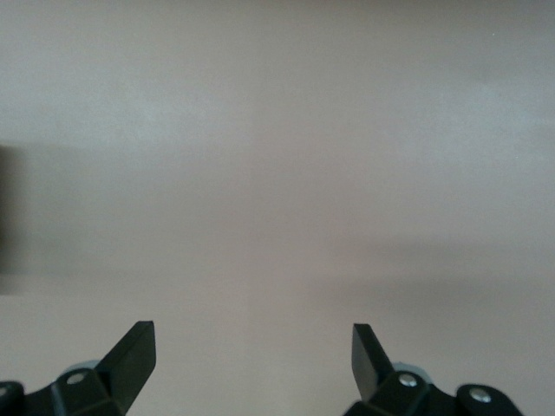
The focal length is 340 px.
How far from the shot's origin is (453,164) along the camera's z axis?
53.2cm

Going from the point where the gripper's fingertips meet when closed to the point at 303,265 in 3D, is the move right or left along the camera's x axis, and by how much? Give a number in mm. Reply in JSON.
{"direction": "right", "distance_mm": 49}

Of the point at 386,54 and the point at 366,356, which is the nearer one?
the point at 366,356

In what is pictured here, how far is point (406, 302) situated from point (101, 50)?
0.635 m

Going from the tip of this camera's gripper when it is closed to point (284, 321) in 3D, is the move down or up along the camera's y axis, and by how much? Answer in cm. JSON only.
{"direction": "down", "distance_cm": 13.0}

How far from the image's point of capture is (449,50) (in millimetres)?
509

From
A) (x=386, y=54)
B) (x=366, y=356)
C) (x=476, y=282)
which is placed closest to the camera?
(x=366, y=356)

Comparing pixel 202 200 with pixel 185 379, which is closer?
pixel 202 200

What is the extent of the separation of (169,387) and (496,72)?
2.465ft

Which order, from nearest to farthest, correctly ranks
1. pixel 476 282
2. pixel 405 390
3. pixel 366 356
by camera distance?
pixel 405 390, pixel 366 356, pixel 476 282

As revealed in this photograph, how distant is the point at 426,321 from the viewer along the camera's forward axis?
0.568m

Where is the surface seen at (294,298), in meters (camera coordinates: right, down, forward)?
(0.025, 0.150, 0.565)

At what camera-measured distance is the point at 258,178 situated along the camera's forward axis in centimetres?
53.8

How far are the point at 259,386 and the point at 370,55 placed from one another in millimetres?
580

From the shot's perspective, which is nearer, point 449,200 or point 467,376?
point 449,200

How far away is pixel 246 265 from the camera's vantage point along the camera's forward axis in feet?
1.829

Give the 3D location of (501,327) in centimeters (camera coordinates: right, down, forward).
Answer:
(37.9, 20.1, 56.8)

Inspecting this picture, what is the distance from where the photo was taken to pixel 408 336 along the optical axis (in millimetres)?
572

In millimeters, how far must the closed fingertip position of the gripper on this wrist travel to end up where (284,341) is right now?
444

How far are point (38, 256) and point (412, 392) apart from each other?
64.1 cm

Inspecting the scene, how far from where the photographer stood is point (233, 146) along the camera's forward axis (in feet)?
1.744

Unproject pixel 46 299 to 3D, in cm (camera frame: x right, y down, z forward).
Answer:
(-40.0, 15.4, 56.9)

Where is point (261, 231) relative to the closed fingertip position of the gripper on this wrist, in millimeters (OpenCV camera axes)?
(-19, -23, 386)

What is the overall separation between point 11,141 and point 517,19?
0.809m

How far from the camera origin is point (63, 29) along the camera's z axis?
0.510 meters

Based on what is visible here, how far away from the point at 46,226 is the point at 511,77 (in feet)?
2.563

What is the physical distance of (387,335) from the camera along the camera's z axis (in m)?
0.572
